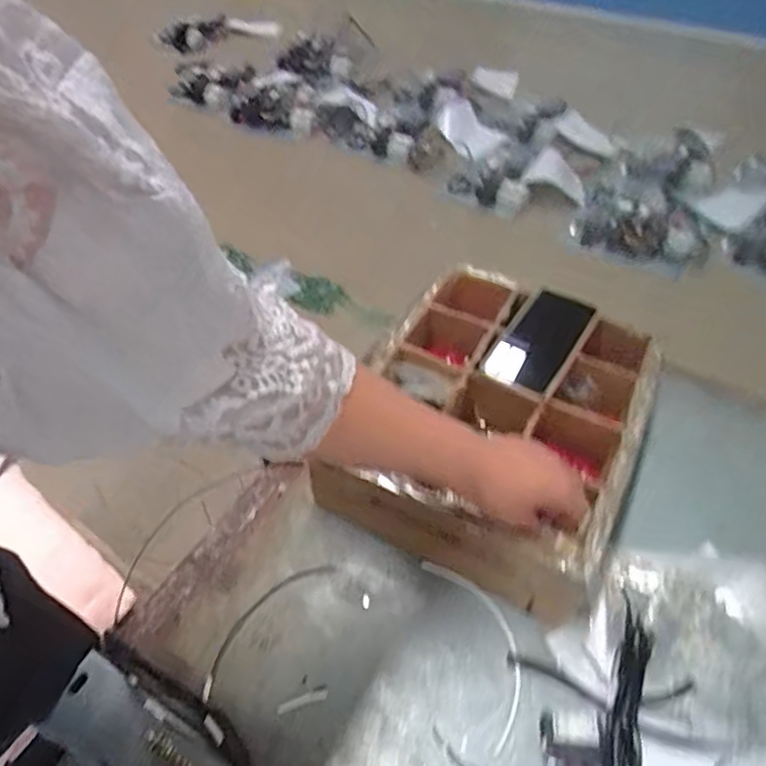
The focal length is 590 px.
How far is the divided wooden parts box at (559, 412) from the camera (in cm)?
65.5
